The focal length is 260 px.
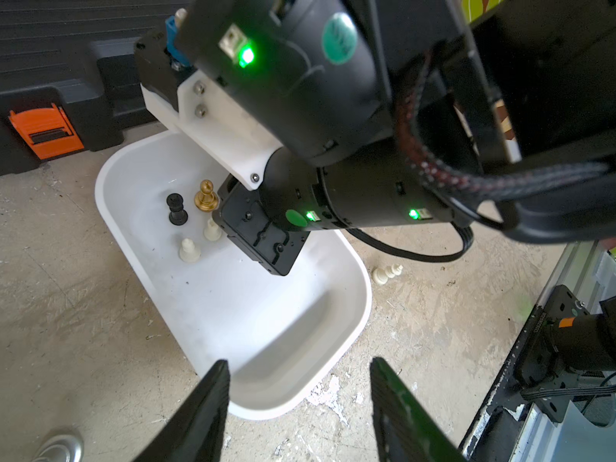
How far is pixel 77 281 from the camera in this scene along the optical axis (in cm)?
22.9

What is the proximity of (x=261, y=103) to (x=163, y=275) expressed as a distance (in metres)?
0.227

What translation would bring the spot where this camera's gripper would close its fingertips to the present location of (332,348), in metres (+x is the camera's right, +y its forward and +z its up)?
(0.022, 0.130, -0.046)

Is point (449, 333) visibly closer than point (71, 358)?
No

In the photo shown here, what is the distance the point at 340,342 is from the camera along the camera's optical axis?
22.7cm

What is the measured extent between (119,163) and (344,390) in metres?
0.292

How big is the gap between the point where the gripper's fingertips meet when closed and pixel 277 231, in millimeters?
99

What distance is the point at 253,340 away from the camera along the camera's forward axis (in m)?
0.256

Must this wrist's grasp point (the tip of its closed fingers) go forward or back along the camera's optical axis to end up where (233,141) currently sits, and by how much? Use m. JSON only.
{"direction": "forward", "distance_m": 0.062}

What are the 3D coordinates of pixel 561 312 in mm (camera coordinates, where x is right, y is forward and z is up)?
(388, 406, -117)

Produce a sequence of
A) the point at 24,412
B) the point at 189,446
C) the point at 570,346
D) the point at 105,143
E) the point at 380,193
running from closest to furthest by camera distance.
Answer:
the point at 189,446 < the point at 380,193 < the point at 24,412 < the point at 105,143 < the point at 570,346

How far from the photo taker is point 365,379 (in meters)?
0.281

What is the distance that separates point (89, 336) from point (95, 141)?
6.89 inches

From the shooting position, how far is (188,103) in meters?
0.141

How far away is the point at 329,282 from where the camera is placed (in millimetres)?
298

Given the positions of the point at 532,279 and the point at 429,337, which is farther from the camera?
the point at 532,279

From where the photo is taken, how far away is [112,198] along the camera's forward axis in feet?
0.715

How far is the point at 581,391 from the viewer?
1.141 feet

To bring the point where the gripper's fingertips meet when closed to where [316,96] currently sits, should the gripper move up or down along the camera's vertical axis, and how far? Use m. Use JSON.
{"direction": "up", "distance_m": 0.085}

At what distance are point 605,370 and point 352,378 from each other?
1.092 ft

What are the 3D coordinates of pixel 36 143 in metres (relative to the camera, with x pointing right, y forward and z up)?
(-0.240, 0.224, 0.073)

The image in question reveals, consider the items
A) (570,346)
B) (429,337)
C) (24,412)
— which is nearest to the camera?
(24,412)

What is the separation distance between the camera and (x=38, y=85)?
204mm

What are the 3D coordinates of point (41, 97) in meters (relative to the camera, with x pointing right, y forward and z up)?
(-0.221, 0.208, 0.103)

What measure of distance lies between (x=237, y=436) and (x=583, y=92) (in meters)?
0.289

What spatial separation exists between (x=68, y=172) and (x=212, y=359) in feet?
0.755
